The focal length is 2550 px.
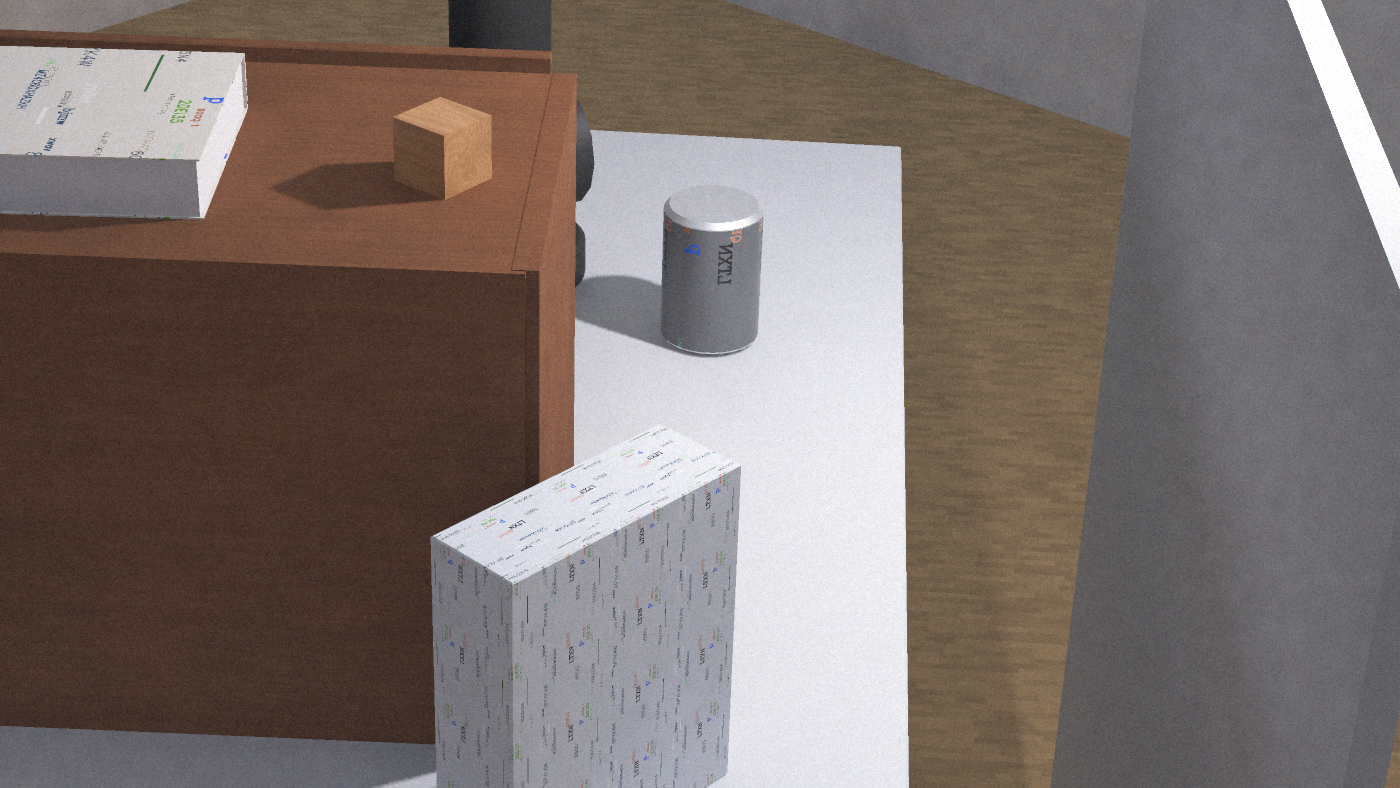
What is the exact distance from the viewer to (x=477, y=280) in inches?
52.64

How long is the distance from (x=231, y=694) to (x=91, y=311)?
25.3 centimetres

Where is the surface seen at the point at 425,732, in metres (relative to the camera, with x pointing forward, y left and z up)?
(1.482, 0.159, -0.196)

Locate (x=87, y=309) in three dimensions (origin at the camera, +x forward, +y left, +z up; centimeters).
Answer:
(135.2, 32.4, 4.5)

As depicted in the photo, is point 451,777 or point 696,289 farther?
point 696,289

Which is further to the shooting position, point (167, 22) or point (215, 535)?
point (167, 22)

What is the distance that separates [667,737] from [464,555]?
0.20 meters

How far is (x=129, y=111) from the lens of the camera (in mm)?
1415

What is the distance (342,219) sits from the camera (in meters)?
1.39

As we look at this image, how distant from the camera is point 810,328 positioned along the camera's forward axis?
6.409 ft

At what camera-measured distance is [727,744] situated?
1.46m

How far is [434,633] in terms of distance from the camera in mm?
1326

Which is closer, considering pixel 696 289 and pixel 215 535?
pixel 215 535

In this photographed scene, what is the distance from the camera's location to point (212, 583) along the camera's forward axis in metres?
1.44

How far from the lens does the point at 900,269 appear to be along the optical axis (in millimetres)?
2047

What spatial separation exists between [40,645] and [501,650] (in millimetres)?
326

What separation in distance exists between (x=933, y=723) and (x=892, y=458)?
1282mm
